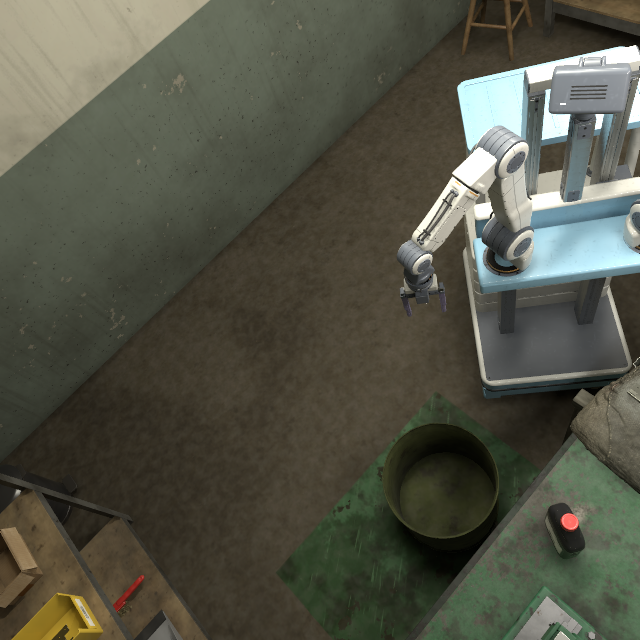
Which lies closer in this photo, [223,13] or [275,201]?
[223,13]

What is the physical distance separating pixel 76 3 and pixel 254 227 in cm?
146.1

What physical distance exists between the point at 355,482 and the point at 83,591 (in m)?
1.110

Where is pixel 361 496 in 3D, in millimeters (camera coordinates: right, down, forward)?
(176, 747, 2384)

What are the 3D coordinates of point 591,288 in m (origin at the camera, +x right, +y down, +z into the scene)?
(0.973, -0.113, 2.020)

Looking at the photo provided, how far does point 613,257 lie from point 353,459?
1.391 metres

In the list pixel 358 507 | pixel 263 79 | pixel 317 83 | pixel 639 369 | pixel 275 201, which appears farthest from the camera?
pixel 275 201

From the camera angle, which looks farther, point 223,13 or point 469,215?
point 223,13

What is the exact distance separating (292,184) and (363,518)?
77.13 inches

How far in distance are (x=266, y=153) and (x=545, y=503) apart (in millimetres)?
2287

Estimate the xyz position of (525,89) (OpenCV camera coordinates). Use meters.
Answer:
(0.484, -0.543, 1.326)

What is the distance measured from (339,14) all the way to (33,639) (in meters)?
3.010

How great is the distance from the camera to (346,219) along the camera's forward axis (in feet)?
10.253

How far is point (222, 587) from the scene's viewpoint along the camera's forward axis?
2.359m

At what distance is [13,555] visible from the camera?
183.1cm

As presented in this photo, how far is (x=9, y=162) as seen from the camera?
7.199 ft

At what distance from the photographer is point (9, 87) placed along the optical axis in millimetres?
2055

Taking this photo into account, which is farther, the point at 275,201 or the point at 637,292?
the point at 275,201

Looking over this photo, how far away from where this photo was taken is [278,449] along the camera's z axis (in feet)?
8.481

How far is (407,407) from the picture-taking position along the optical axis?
2516 mm

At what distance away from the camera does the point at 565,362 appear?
2.200 meters

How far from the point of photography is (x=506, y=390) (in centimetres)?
228.1

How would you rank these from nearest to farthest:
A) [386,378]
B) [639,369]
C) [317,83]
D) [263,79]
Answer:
[639,369] → [386,378] → [263,79] → [317,83]
